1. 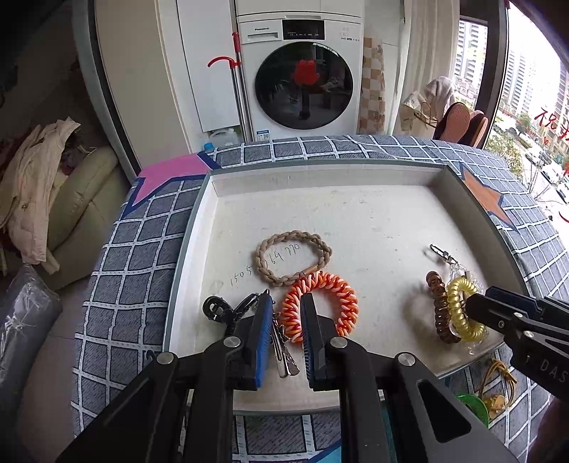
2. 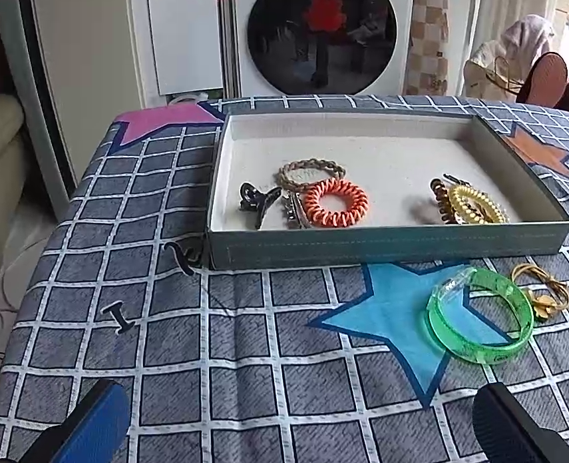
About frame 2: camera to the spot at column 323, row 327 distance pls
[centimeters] about 24.7cm
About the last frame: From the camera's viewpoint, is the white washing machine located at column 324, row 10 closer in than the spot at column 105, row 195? no
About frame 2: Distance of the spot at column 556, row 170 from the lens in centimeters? about 41.7cm
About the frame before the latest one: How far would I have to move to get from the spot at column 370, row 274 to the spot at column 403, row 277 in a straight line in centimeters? about 2.9cm
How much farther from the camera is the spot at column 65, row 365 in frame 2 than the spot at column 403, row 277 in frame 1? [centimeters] 6.7cm
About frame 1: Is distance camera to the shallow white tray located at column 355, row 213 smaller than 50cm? yes
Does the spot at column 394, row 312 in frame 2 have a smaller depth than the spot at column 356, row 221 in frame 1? no
